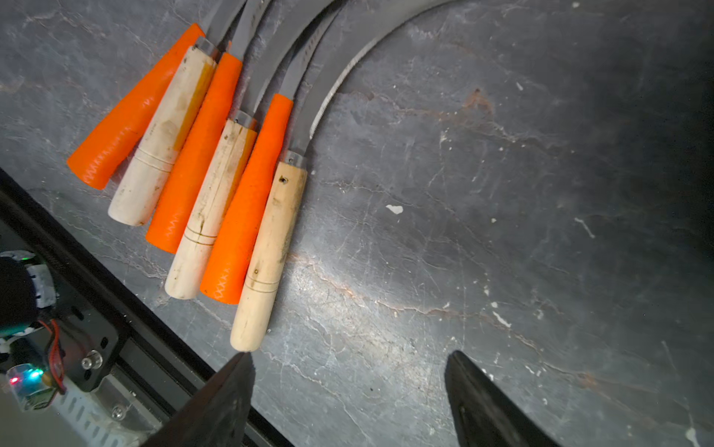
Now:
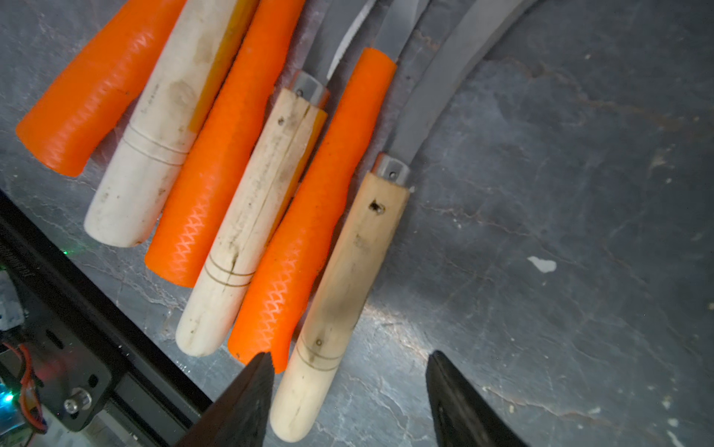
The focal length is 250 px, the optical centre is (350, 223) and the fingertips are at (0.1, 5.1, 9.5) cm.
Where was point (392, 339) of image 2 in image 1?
[313, 276]
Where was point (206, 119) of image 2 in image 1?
[184, 142]
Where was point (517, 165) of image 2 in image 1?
[369, 150]
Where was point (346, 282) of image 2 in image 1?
[269, 228]
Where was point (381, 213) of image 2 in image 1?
[286, 183]
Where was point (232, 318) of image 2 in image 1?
[202, 268]
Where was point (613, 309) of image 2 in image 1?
[441, 231]
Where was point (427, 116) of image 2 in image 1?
[312, 127]
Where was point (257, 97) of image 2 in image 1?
[214, 127]
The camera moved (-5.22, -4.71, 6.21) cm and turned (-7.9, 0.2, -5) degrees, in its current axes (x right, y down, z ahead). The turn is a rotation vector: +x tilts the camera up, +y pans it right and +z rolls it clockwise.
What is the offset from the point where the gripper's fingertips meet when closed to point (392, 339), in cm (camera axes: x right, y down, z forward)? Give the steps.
Match in image 1: (313, 276)
Lens distortion: small
Corrected for the turn = (313, 276) rotated by (7.9, -0.2, 5) degrees = (310, 237)
Disparity in y = 237 − 339 = -102 px
Pixels from centre = 237 − 223 = 14 px
Depth = (focal length × move down − pixels from centre × move ahead) / disparity = (250 × (-4.71) − 14 × 6.21) / (-102) = (-1177.5 − 86.94) / (-102) = -1264.44 / (-102) = 12.4 cm
Right of the camera ≈ 2.1 cm
Down from the camera ≈ 5.4 cm
Offset = (right, down, depth) − fingertips = (2.1, 5.4, 12.4) − (0.1, 5.1, 9.5) = (2.0, 0.3, 2.9) cm
Between the fingers? no
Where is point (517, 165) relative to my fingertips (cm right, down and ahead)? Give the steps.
Match in image 1: (369, 150)
Lens distortion: small
Corrected for the turn = (369, 150) rotated by (7.9, -0.2, 5) degrees = (377, 113)
Disparity in x = 377 − 517 = -140 px
Pixels from centre = 377 − 350 = 27 px
Depth = (focal length × move right − pixels from centre × move ahead) / disparity = (250 × (-5.22) − 27 × 6.21) / (-140) = (-1305 − 167.67) / (-140) = -1472.67 / (-140) = 10.5 cm
Right of the camera ≈ 7.0 cm
Down from the camera ≈ -2.2 cm
Offset = (right, down, depth) − fingertips = (7.0, -2.2, 10.5) − (0.1, 5.1, 9.5) = (6.9, -7.3, 1.0) cm
Between the fingers? no
